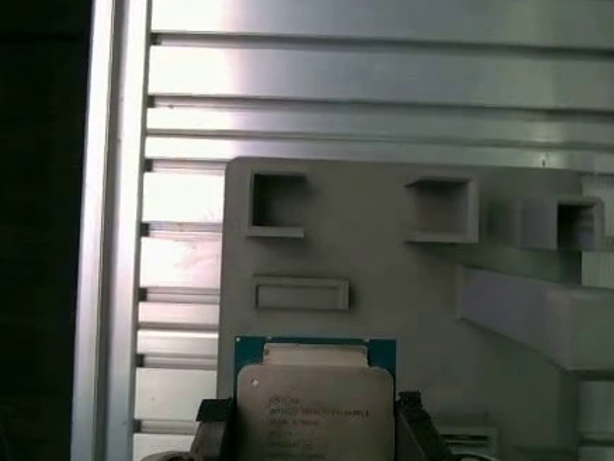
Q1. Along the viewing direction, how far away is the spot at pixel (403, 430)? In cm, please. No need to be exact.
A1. 14 cm.

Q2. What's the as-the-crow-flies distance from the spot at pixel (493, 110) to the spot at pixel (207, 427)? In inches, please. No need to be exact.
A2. 11 in.

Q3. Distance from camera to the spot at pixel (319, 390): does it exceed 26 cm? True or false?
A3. False.

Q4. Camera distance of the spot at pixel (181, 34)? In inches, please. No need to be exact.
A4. 13 in.

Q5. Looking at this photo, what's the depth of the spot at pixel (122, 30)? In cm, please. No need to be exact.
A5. 34 cm.

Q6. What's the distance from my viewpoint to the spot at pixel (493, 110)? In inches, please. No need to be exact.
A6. 14 in.

